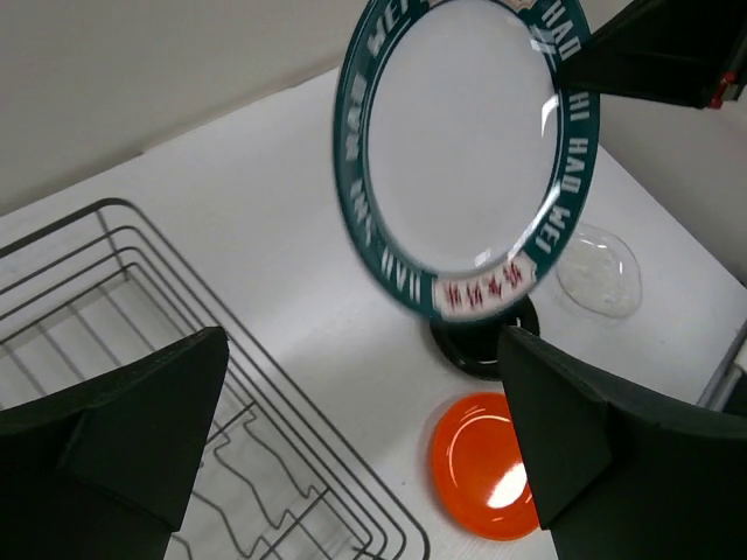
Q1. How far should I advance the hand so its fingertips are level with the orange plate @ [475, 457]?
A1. about 8.5 centimeters

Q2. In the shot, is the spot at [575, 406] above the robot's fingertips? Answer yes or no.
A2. no

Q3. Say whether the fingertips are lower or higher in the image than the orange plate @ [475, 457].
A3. higher

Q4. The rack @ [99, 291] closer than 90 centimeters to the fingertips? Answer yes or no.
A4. yes

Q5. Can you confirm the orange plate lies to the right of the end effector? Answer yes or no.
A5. yes

